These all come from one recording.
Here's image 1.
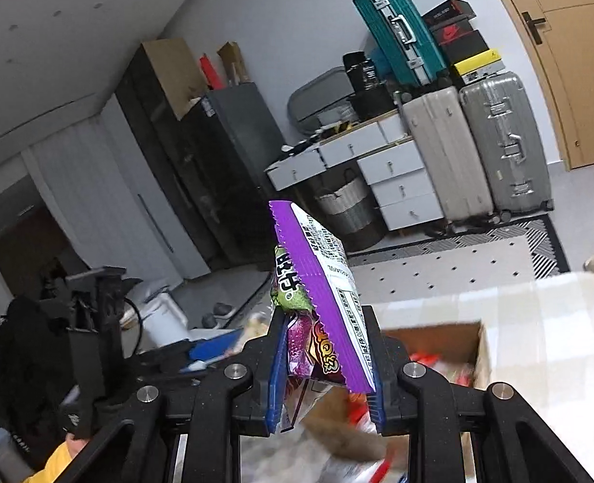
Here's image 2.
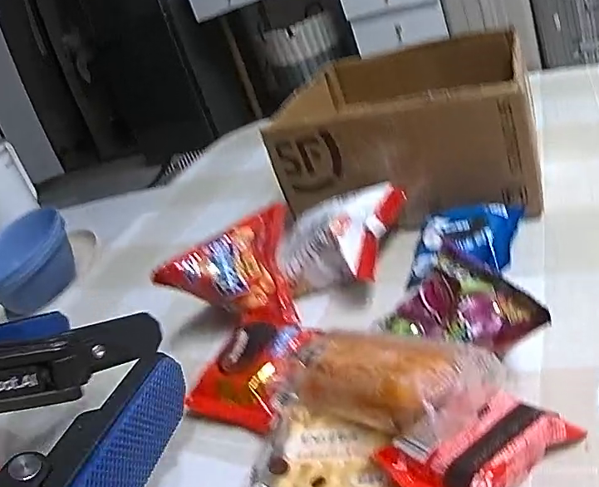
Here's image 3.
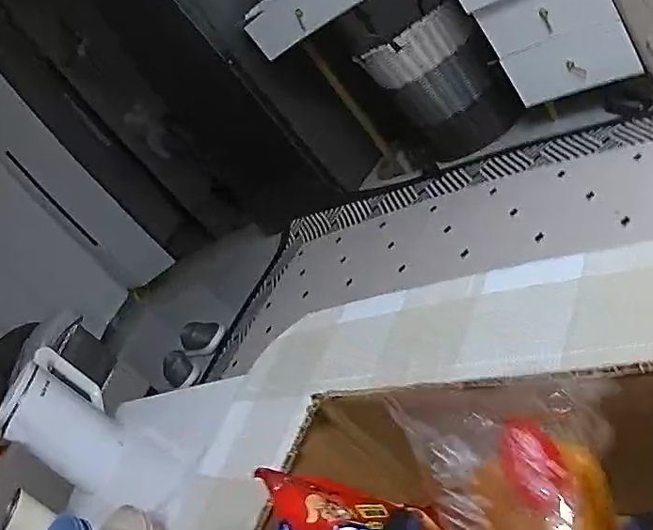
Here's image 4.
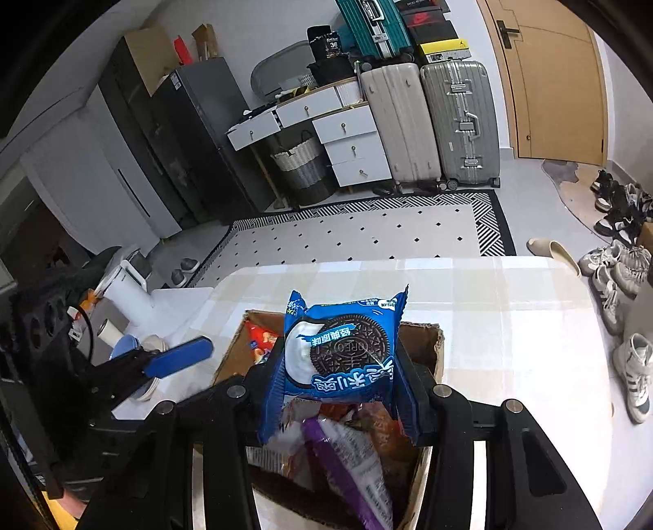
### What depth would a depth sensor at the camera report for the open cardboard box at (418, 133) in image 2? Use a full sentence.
From the lens, the open cardboard box at (418, 133) in image 2 is about 371 mm away.

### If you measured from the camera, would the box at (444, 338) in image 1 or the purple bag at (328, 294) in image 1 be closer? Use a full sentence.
For the box at (444, 338) in image 1 versus the purple bag at (328, 294) in image 1, closer to the camera is the purple bag.

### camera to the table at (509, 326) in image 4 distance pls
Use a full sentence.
The image puts the table at (509, 326) in image 4 at a depth of 259 mm.

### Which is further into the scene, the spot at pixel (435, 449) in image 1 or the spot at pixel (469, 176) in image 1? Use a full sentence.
Of the spot at pixel (435, 449) in image 1 and the spot at pixel (469, 176) in image 1, the one with the larger depth is the spot at pixel (469, 176) in image 1.

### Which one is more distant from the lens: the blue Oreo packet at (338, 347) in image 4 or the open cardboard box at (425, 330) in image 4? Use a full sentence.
Depth comparison of the blue Oreo packet at (338, 347) in image 4 and the open cardboard box at (425, 330) in image 4: the farther is the open cardboard box.

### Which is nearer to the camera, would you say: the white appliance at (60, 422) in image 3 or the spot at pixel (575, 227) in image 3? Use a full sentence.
Between the white appliance at (60, 422) in image 3 and the spot at pixel (575, 227) in image 3, the lens is nearest to the white appliance at (60, 422) in image 3.

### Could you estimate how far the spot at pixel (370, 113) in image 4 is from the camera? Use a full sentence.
Seen from the camera, the spot at pixel (370, 113) in image 4 lies at a depth of 1214 mm.

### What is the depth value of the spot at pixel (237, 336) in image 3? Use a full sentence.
Seen from the camera, the spot at pixel (237, 336) in image 3 lies at a depth of 2081 mm.

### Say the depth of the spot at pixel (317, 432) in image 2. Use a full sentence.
The distance from the camera to the spot at pixel (317, 432) in image 2 comes out to 260 mm.

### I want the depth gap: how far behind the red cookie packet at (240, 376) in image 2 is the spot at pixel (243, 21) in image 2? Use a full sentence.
The difference in camera distance, the spot at pixel (243, 21) in image 2 minus the red cookie packet at (240, 376) in image 2, is 1876 mm.

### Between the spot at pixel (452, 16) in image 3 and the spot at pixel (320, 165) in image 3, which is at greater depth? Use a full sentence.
Comparing how far the spot at pixel (452, 16) in image 3 and the spot at pixel (320, 165) in image 3 are from the camera, the farther is the spot at pixel (320, 165) in image 3.

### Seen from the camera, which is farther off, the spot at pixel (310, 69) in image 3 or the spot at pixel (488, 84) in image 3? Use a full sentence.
Of the spot at pixel (310, 69) in image 3 and the spot at pixel (488, 84) in image 3, the one with the larger depth is the spot at pixel (310, 69) in image 3.

